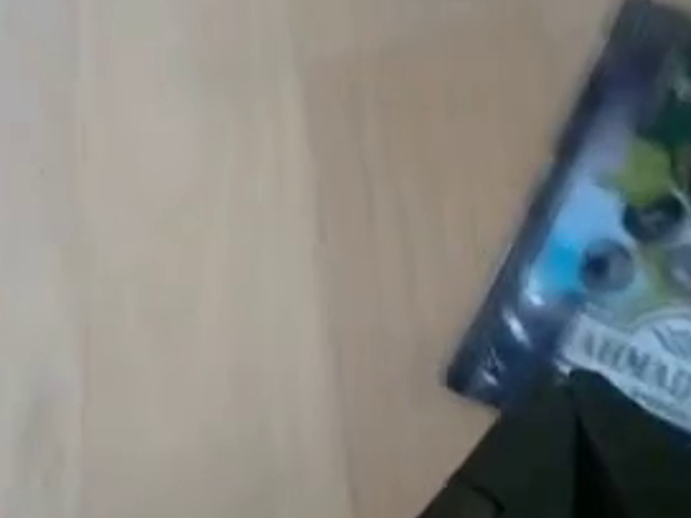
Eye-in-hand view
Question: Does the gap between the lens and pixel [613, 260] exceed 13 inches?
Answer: no

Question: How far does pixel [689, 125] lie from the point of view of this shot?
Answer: about 13.2 centimeters

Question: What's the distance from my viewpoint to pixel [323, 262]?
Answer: about 14.8 centimeters

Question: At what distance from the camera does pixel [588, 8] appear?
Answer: about 14.5 centimeters

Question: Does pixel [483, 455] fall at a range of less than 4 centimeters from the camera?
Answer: no

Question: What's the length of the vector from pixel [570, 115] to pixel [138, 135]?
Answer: about 8.2 centimeters

